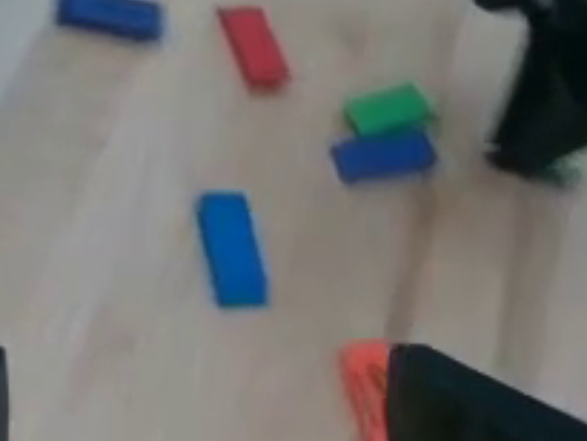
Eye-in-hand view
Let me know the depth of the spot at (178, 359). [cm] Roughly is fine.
35 centimeters
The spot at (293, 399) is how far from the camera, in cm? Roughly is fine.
36 centimeters
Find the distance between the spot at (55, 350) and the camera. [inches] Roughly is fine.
13 inches
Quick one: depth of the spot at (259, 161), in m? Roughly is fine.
0.42 meters
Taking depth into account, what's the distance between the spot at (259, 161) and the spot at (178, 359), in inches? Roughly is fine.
4 inches
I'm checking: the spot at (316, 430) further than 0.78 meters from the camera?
nope
